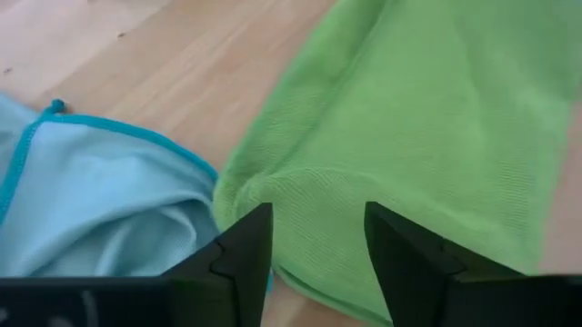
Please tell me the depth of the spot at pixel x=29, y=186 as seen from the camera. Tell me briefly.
Close to 17.0 cm.
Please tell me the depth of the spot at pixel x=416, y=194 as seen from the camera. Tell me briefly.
Close to 19.0 cm.
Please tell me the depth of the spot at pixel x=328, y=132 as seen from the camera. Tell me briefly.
Close to 20.5 cm.
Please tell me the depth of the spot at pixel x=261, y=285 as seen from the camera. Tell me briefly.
Close to 8.4 cm.
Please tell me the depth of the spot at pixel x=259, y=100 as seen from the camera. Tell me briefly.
Close to 21.8 cm.
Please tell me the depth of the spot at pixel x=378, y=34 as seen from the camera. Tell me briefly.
Close to 24.0 cm.
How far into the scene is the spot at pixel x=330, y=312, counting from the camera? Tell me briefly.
16.8 cm, roughly.
